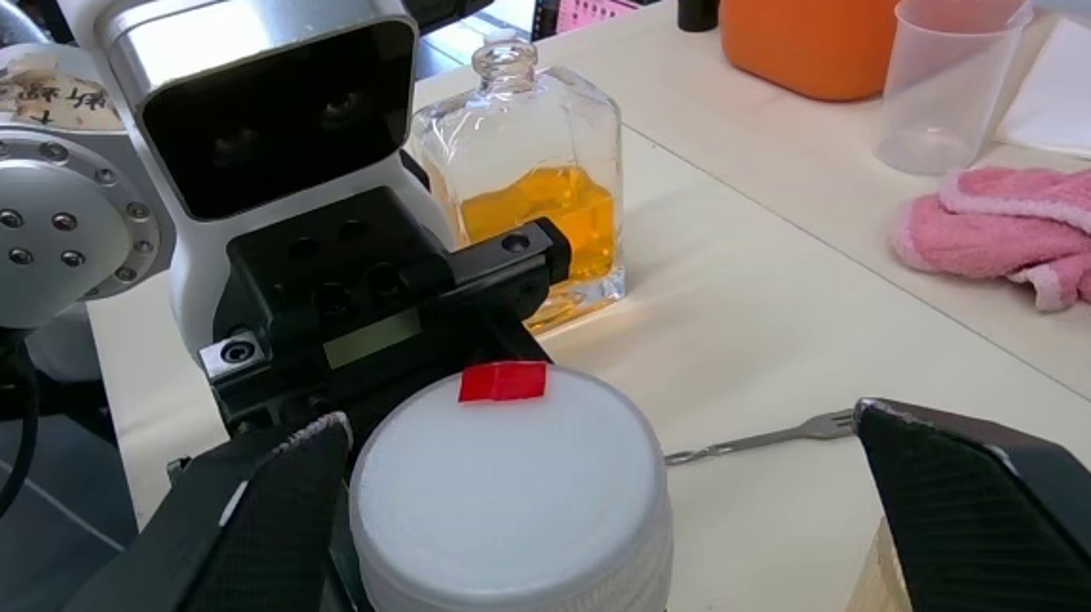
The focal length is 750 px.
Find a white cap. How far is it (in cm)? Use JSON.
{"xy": [510, 476], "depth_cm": 9.0}
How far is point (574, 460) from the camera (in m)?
0.090
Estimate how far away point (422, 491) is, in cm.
8.8
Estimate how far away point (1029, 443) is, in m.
0.074
